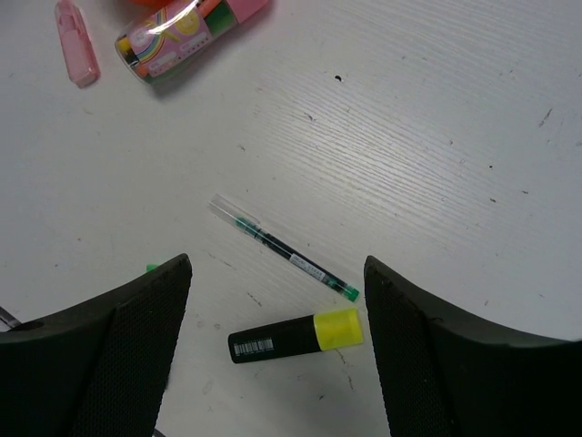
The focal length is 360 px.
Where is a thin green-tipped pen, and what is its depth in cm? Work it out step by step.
Pixel: (284, 248)
Opposite edges: (211, 200), (359, 295)
Size in pixels = √((359 − 211)² + (295 − 200)²) = 176 px
True size ≈ 14.4 cm
Depth = focal length × true size ÷ size in pixels = 360 × 14.4 ÷ 176 = 29.5 cm
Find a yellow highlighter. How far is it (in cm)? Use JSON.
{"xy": [296, 335], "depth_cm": 26.7}
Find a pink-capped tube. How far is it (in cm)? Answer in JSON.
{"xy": [182, 32], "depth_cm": 27.7}
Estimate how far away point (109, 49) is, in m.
0.334
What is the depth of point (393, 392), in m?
0.107
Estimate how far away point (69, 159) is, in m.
0.337
